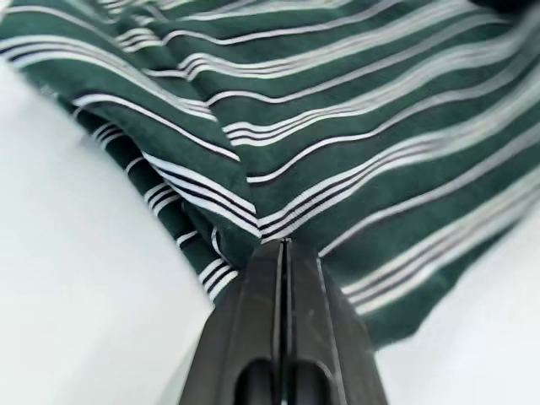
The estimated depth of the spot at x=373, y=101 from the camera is 13.7 centimeters.
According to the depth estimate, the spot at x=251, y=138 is 11.8 centimeters from the camera.
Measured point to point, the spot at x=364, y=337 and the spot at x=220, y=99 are 11.6 centimeters apart.
